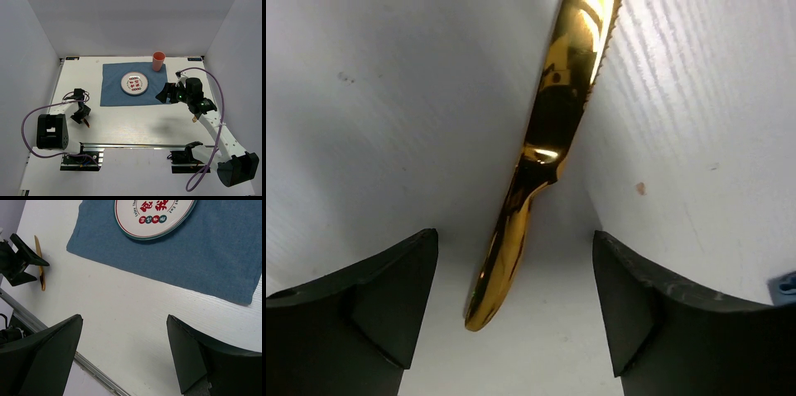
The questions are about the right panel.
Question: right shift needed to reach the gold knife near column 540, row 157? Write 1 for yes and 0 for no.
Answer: 1

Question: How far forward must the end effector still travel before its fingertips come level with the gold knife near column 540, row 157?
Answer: 1.0 cm.

